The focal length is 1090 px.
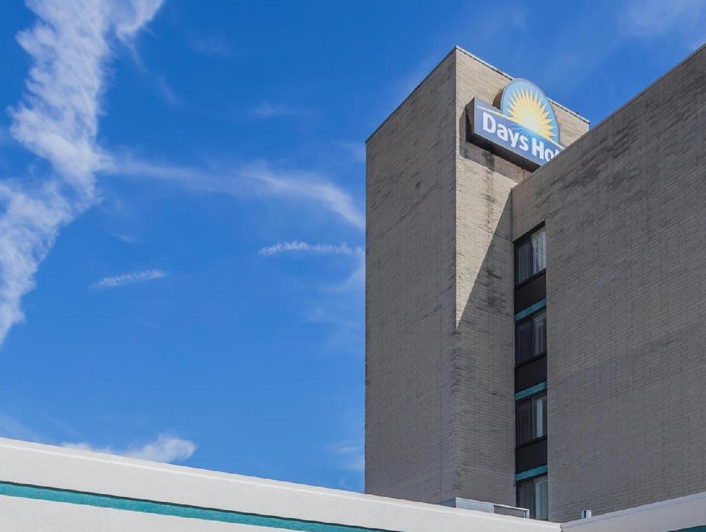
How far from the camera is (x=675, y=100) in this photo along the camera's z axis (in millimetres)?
31647

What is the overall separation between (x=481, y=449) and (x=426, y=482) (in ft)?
7.84

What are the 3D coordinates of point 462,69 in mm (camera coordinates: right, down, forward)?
(3825, -6854, 38540)

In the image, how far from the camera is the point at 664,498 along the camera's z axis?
28.4 m

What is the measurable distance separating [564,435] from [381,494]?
9.17 meters

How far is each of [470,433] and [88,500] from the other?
21.6 m

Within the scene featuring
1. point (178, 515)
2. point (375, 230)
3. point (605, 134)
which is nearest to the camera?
point (178, 515)

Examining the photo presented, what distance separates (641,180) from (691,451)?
8423 millimetres

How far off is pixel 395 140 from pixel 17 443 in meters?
29.3

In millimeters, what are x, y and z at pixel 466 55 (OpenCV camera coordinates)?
(4031, -7437, 39043)

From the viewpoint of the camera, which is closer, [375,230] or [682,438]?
[682,438]

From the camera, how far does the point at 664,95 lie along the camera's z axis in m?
32.3

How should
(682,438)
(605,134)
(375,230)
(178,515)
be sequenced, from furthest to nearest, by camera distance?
(375,230) > (605,134) > (682,438) > (178,515)

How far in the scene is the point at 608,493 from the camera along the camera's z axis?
99.7 ft

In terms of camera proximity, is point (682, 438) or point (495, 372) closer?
point (682, 438)

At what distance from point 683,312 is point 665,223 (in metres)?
2.96

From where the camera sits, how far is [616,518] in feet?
63.2

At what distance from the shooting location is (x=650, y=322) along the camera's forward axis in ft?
99.0

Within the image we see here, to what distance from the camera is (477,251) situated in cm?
3697

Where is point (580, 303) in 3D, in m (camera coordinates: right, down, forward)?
(6.98, 1.15, 33.43)

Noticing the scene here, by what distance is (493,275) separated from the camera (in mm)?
37251

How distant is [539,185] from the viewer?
37216mm
